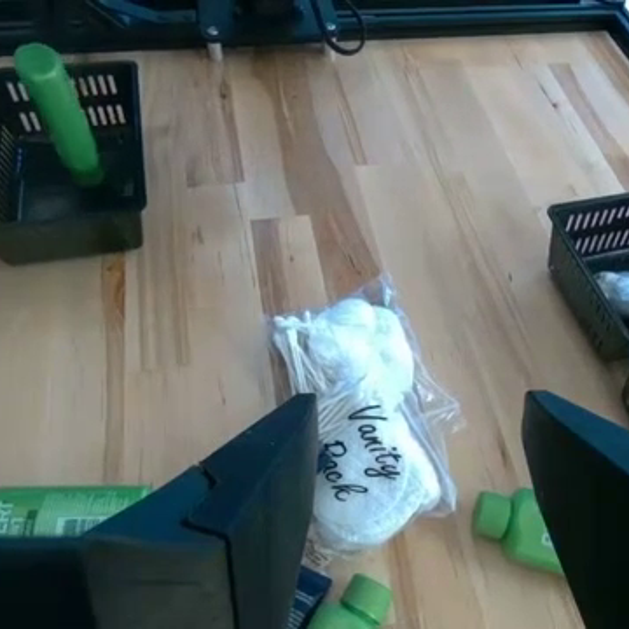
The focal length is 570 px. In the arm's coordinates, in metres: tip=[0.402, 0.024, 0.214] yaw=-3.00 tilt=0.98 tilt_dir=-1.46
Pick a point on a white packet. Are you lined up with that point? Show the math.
White packet: pixel (366, 428)
Going straight down, the gripper lands at: (381, 595)
Offset right in the picture: about -0.008 m
Offset up in the picture: about 0.077 m
Picture right, in the arm's axes = (cos(yaw), sin(yaw)) = (cos(-3.00), sin(-3.00)) = (-0.990, -0.141)
Picture up, in the arm's axes = (-sin(yaw), cos(yaw)) = (0.141, -0.990)
Move = offset right * picture right + offset up * picture up = -0.008 * (-0.990, -0.141) + 0.077 * (0.141, -0.990) = (0.019, -0.075) m
Goal = tip + move = (0.402, 0.024) + (0.019, -0.075) = (0.421, -0.051) m
Length of the move = sqrt(0.019^2 + (-0.075)^2) = 0.077 m
Lined up (within 0.02 m)? 0.077 >= 0.02, so no
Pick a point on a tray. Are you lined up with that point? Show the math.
Tray: pixel (53, 194)
Going straight down, the gripper lands at: (381, 595)
Offset right in the picture: about -0.238 m
Offset up in the picture: about 0.262 m
Picture right, in the arm's axes = (cos(yaw), sin(yaw)) = (cos(-3.00), sin(-3.00)) = (-0.990, -0.141)
Picture up, in the arm's axes = (-sin(yaw), cos(yaw)) = (0.141, -0.990)
Move = offset right * picture right + offset up * picture up = -0.238 * (-0.990, -0.141) + 0.262 * (0.141, -0.990) = (0.273, -0.226) m
Goal = tip + move = (0.402, 0.024) + (0.273, -0.226) = (0.675, -0.202) m
Length of the move = sqrt(0.273^2 + (-0.226)^2) = 0.354 m
Lined up (within 0.02 m)? 0.354 >= 0.02, so no
